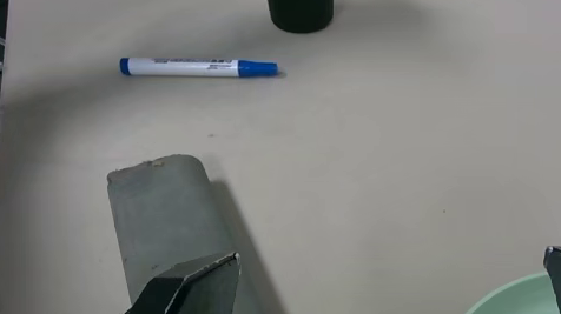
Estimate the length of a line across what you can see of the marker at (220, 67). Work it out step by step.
Actual size ≈ 12.1 cm
Endpoints: (120, 66), (277, 69)
Apparent size = √((277 - 120)² + (69 - 66)²) = 157 px
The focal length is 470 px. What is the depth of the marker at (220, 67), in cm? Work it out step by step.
Depth = focal length · actual size / apparent size = 470 · 12.1 / 157 = 36.2 cm
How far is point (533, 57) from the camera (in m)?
0.39
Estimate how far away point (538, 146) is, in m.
0.32
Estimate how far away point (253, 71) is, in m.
0.36
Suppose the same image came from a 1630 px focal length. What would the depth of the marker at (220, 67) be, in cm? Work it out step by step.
Depth = focal length · actual size / apparent size = 1630 · 12.1 / 157 = 125.6 cm
